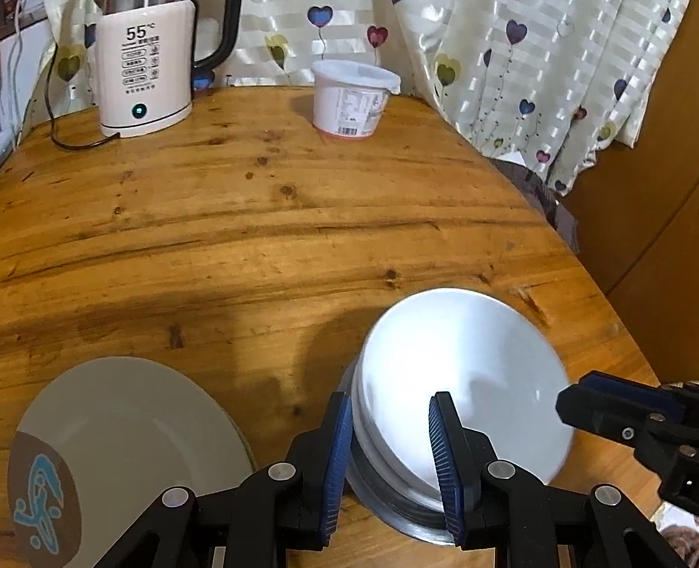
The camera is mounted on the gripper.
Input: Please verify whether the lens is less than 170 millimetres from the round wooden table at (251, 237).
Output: Nope.
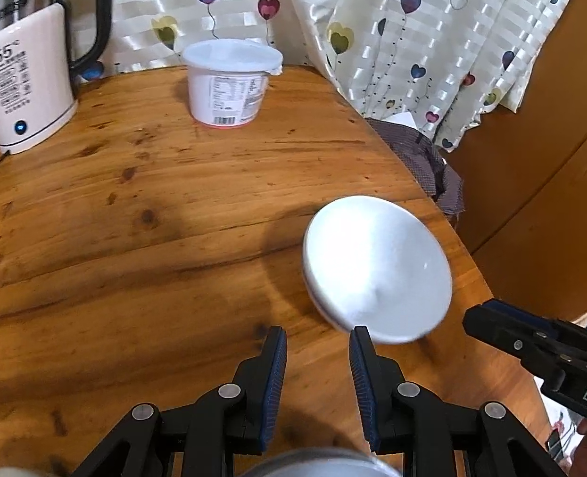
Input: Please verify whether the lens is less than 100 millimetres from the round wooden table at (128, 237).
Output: Nope.
